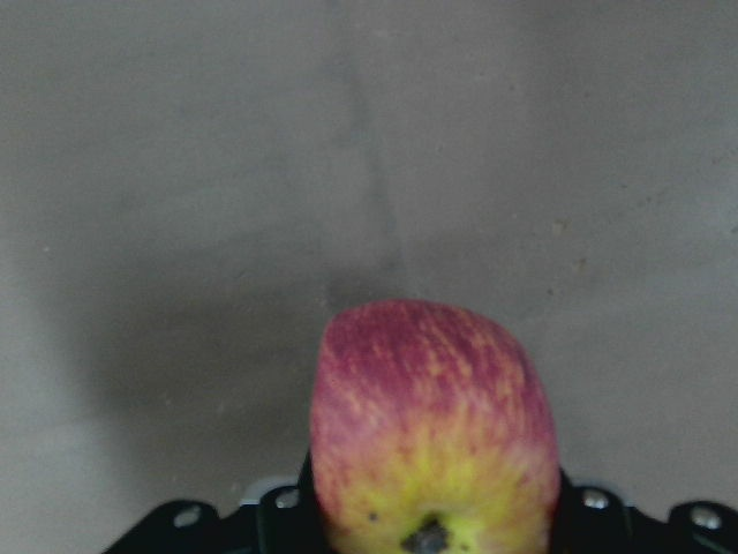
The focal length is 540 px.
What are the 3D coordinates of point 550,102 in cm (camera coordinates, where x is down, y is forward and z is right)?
(-4.8, 14.8, 4.7)

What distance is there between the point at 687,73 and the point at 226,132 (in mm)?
128

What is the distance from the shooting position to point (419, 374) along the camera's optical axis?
0.11 meters

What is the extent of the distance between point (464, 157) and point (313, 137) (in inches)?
1.67

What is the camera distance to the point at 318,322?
164 millimetres

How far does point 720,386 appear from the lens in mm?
171

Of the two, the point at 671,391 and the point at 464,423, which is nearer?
the point at 464,423

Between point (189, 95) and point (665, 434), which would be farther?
point (665, 434)

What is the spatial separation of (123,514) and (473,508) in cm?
13.4

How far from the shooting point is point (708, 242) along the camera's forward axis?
0.523 ft

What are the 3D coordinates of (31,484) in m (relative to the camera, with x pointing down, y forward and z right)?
(0.069, 0.178, -0.115)

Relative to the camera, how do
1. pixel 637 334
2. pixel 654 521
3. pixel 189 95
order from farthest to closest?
pixel 637 334 > pixel 189 95 > pixel 654 521

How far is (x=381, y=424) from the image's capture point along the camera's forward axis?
0.344ft

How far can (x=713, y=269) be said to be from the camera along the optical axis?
0.530 ft

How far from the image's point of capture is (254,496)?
17.6 cm

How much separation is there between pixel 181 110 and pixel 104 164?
2.7 centimetres

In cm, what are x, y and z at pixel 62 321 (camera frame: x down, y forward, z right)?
(1.4, 16.3, -9.6)

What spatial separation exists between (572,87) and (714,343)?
0.301 feet

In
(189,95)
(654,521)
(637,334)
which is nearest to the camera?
(654,521)

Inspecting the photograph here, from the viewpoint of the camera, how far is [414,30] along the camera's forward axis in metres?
0.14

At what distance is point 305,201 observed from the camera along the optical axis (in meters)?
0.15

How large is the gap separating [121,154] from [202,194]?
0.02m

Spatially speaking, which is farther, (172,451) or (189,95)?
(172,451)
